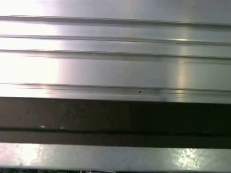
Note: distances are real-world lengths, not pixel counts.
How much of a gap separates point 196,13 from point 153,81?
0.313 ft

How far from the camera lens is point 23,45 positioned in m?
0.22

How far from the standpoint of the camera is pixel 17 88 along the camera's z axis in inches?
8.66

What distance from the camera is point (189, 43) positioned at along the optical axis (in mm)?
228

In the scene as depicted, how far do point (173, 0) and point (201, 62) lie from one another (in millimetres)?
81

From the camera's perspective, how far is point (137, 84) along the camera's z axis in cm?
22.3

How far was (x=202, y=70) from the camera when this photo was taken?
0.23 metres

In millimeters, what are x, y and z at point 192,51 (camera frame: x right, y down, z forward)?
(91, -42, 227)

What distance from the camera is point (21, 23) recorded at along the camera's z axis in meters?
0.22

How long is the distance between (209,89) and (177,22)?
0.09 m

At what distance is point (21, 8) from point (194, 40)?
205 millimetres

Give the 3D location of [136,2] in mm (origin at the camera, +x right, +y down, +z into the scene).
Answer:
(25, -99, 228)

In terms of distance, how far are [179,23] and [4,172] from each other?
25.7 centimetres

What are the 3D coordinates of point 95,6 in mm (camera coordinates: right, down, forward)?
(-23, -93, 226)

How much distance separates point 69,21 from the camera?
0.735ft

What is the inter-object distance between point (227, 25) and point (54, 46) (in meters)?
0.21

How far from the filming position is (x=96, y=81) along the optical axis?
226 mm

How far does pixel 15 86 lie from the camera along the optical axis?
0.22m
